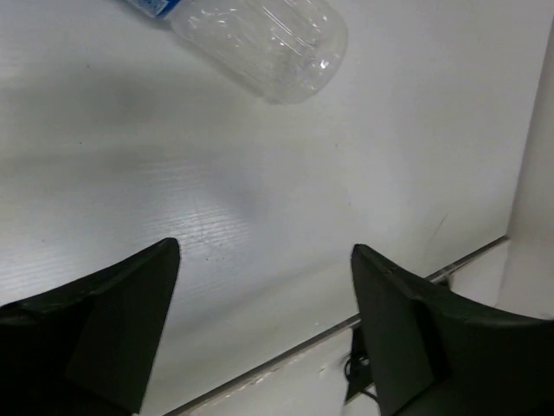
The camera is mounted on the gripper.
(1) Q: how far are the fingertips from the blue label? Roughly is fine.
Solution: Around 13 cm, I'd say.
